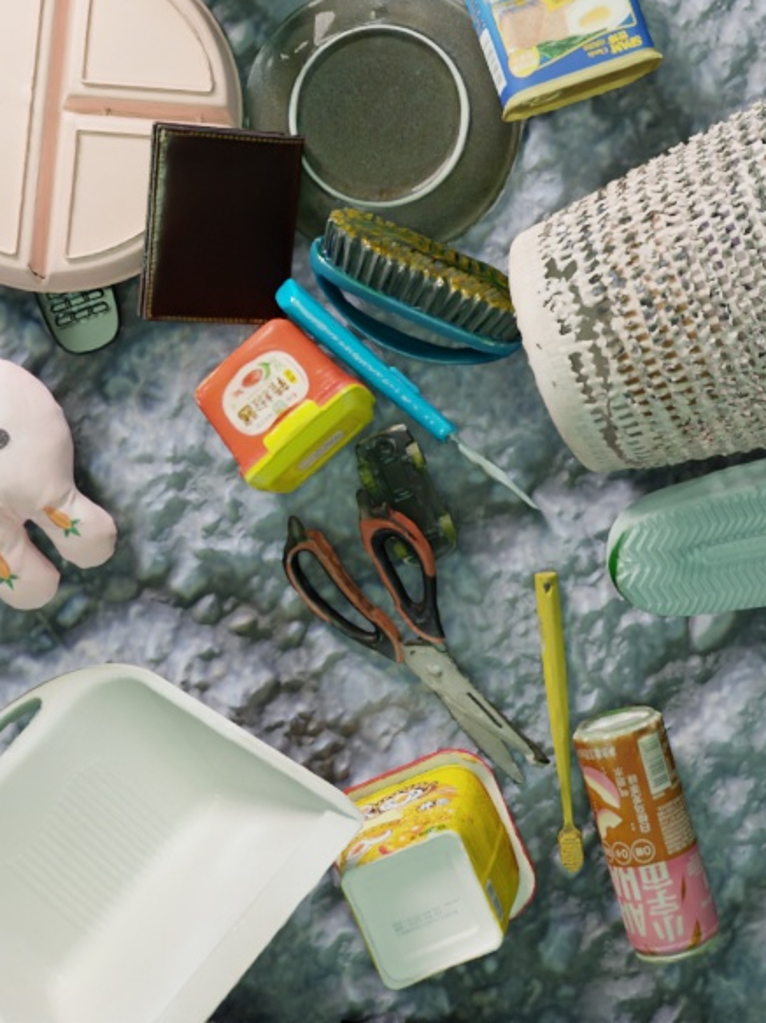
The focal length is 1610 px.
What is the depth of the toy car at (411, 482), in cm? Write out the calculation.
Opposite edges: (378, 431), (434, 556)
Actual size across the line of sight ≈ 8.6 cm
Size in the image = √((434 − 378)² + (556 − 431)²) = 137 px
Depth = focal length × actual size / size in the image = 1610 × 8.6 / 137 = 101.1 cm
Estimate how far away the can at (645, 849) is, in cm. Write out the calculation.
Opposite edges: (611, 711), (683, 959)
Actual size across the line of sight ≈ 16.0 cm
Size in the image = √((683 − 611)² + (959 − 711)²) = 258 px
Depth = focal length × actual size / size in the image = 1610 × 16.0 / 258 = 99.8 cm
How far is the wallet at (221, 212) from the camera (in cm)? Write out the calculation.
Opposite edges: (219, 126), (219, 323)
Actual size across the line of sight ≈ 12.1 cm
Size in the image = 323 − 126 = 197 px
Depth = focal length × actual size / size in the image = 1610 × 12.1 / 197 = 98.9 cm
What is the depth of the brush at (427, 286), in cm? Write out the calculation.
Opposite edges: (309, 248), (520, 342)
Actual size across the line of sight ≈ 14.4 cm
Size in the image = √((520 − 309)² + (342 − 248)²) = 231 px
Depth = focal length × actual size / size in the image = 1610 × 14.4 / 231 = 100.4 cm
